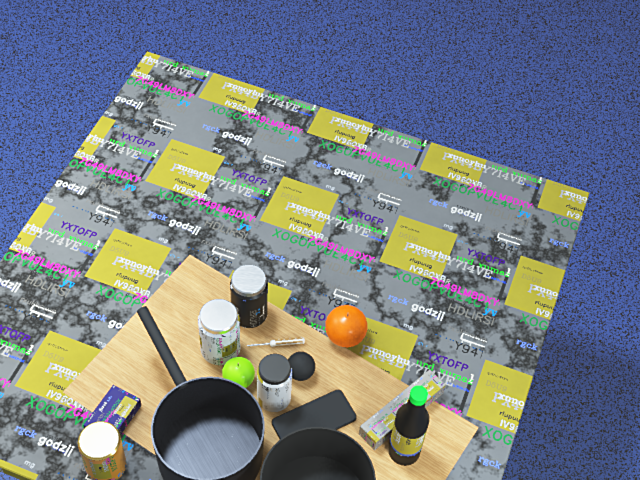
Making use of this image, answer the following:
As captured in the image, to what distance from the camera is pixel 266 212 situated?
7.540ft

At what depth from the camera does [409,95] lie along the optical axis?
354.4cm

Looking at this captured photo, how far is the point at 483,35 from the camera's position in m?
3.730

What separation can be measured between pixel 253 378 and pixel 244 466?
0.769ft

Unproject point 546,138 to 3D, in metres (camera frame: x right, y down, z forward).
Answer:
(0.739, -0.331, 3.460)

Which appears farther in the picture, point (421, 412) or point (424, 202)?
point (424, 202)

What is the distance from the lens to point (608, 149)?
344.4 cm

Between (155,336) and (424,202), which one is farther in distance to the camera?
(424,202)

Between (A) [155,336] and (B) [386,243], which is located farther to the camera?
(B) [386,243]

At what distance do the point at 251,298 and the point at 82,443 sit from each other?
1.366 ft

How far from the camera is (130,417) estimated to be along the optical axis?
1.985 metres

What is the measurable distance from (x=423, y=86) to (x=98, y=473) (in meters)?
2.068

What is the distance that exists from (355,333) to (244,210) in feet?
1.362

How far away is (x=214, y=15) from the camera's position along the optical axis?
3728 millimetres

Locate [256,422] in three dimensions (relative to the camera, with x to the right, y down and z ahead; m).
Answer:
(-0.117, 0.337, 1.956)

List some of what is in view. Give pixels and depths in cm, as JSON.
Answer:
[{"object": "jar", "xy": [219, 331], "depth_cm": 196.9}, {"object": "can", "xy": [102, 451], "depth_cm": 184.0}]

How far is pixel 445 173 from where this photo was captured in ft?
7.826

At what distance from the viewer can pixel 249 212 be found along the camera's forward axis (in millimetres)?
2296
